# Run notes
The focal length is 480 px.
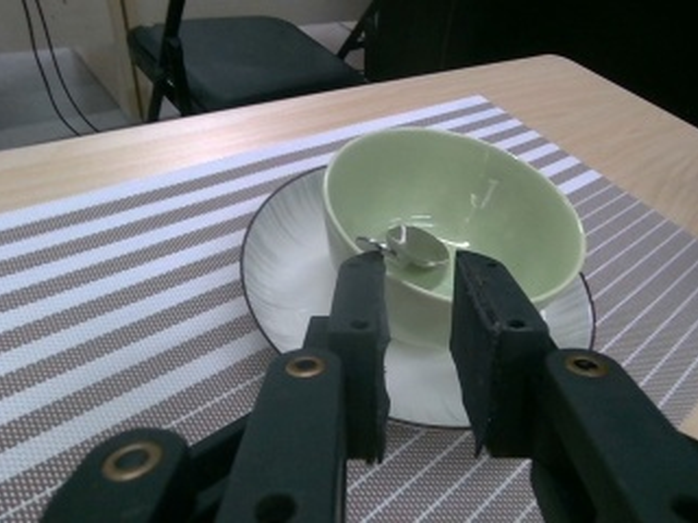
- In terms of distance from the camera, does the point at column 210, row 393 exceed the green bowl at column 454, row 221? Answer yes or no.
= no
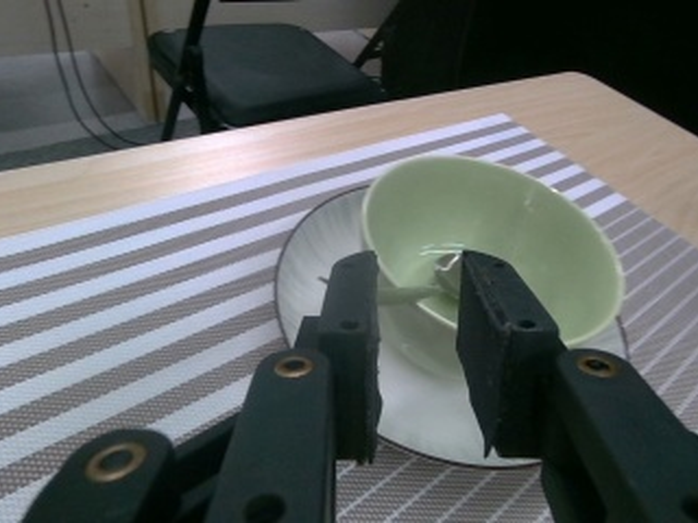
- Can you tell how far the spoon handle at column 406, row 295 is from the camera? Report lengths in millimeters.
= 177
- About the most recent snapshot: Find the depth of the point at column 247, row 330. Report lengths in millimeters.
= 242
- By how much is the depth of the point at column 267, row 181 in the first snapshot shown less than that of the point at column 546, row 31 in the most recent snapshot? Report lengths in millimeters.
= 932
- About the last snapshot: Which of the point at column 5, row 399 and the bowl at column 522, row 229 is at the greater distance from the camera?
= bowl at column 522, row 229
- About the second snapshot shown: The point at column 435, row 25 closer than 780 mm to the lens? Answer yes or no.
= no
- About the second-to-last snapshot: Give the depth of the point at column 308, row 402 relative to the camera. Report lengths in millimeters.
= 63
